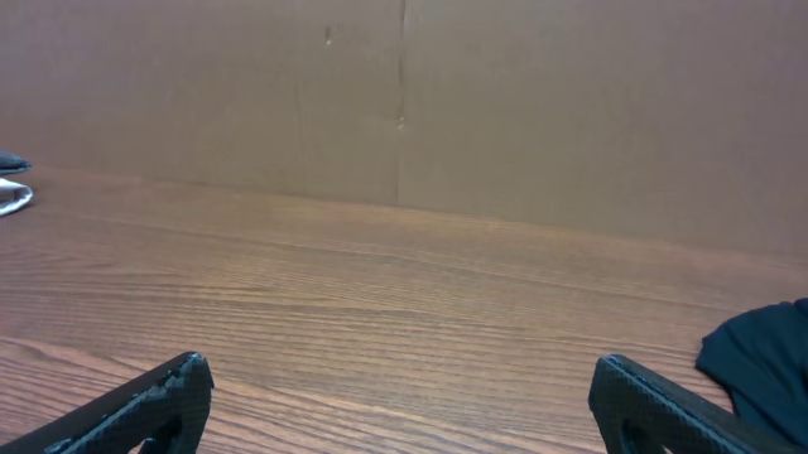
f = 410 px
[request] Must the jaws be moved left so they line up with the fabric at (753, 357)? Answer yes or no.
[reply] no
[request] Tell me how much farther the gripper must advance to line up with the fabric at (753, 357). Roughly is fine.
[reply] The fabric at (753, 357) is 8 in ahead.
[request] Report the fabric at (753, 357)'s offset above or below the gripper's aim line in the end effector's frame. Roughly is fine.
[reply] It's 7 in down in the gripper's frame.
